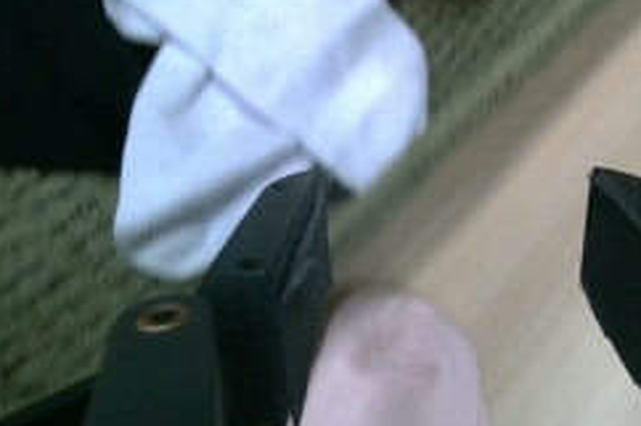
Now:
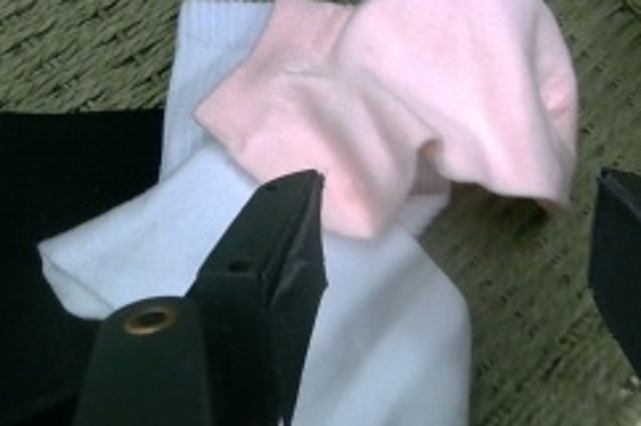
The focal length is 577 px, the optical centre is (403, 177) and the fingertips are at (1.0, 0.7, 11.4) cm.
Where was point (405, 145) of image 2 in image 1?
out of view
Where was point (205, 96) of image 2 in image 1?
out of view
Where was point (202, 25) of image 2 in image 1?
out of view
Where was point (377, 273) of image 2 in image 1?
[352, 14]
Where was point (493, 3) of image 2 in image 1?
out of view
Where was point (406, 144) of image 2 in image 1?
out of view
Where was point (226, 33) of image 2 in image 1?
out of view
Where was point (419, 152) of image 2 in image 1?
out of view
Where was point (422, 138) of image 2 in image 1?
out of view
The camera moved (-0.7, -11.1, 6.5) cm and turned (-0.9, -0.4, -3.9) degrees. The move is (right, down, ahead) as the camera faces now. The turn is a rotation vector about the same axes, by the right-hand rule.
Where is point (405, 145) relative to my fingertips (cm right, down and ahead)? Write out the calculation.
Same point in image 1: out of view, so can't triangulate
Depth by eye ~ 16.0 cm
Right of the camera = (x - centre x) * depth / focal length = (405 - 403) * 16.0 / 577 = 0.1 cm
Down from the camera = (y - centre y) * depth / focal length = (145 - 177) * 16.0 / 577 = -0.9 cm
Offset = (right, down, depth) - fingertips = (0.1, -0.9, 16.0) - (1.0, 0.7, 11.4) = (-0.9, -1.6, 4.6) cm
Between the fingers? no
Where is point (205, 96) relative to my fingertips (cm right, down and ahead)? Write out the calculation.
Same point in image 1: out of view, so can't triangulate
Depth by eye ~ 18.2 cm
Right of the camera = (x - centre x) * depth / focal length = (205 - 403) * 18.2 / 577 = -6.2 cm
Down from the camera = (y - centre y) * depth / focal length = (96 - 177) * 18.2 / 577 = -2.6 cm
Offset = (right, down, depth) - fingertips = (-6.2, -2.6, 18.2) - (1.0, 0.7, 11.4) = (-7.2, -3.3, 6.8) cm
Between the fingers? no
